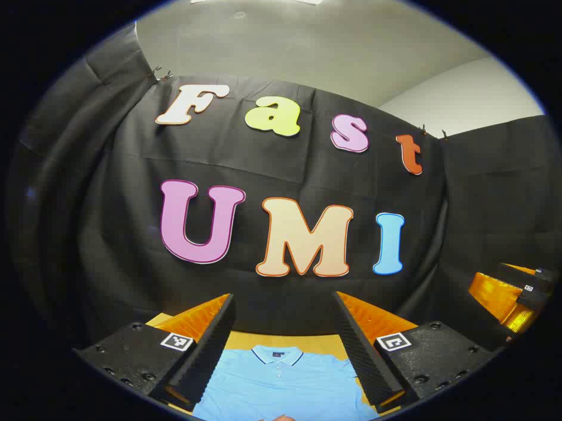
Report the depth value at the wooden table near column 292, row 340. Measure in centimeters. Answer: 55.6
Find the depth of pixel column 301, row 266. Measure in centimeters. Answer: 60.0
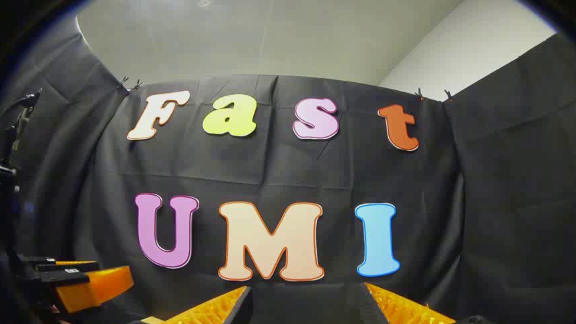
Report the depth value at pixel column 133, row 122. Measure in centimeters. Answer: 92.4
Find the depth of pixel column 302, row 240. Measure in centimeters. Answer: 67.7
